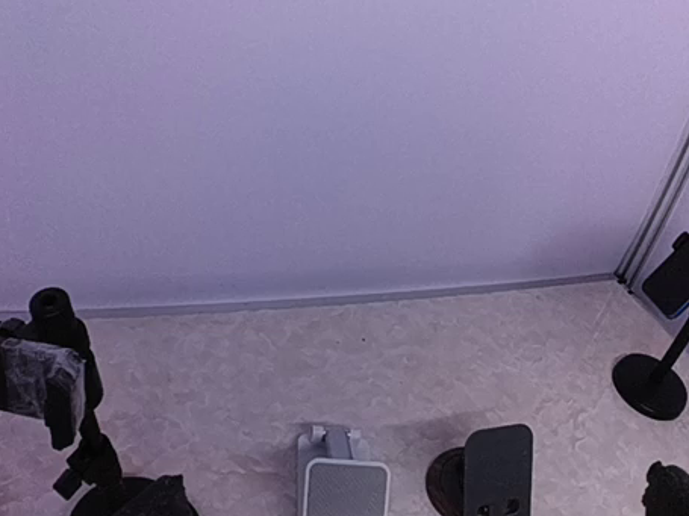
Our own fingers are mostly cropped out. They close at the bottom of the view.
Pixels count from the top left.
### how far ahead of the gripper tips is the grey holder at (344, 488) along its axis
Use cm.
19.2 centimetres

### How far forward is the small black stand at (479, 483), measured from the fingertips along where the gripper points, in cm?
22.4 centimetres

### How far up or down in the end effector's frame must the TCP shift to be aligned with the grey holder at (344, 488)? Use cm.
24.3 centimetres down

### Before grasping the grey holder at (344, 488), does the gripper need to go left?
yes

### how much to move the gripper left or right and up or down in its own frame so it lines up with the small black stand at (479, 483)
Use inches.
2.2 inches to the right; 10.9 inches down

